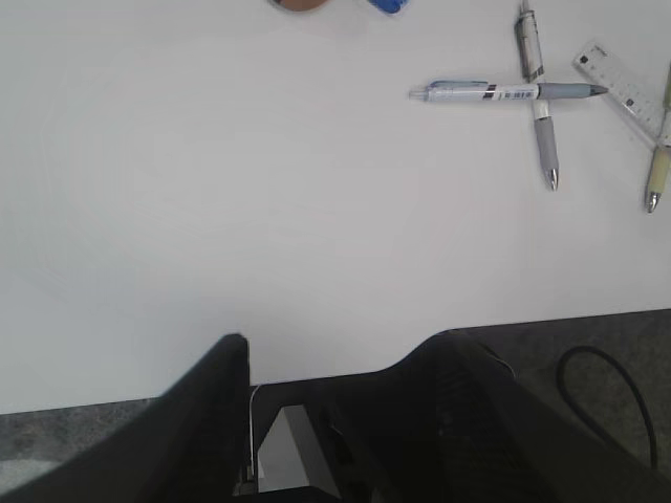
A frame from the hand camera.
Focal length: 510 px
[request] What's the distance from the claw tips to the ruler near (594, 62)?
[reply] 39.6 centimeters
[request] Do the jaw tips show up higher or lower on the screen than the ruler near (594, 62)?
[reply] lower
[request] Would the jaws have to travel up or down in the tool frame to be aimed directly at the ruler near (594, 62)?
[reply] up
